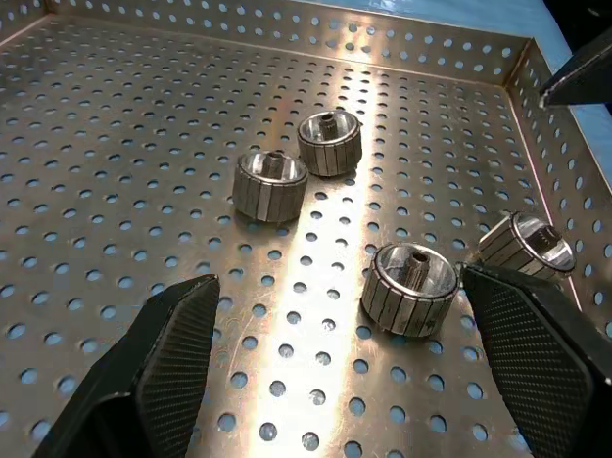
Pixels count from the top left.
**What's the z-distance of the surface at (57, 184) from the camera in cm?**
20.3 centimetres

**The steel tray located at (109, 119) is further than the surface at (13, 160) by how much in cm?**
3.3 centimetres

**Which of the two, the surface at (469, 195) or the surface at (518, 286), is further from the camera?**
the surface at (469, 195)

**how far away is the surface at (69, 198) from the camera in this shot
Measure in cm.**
19.7 centimetres

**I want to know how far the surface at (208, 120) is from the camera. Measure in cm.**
25.0 centimetres

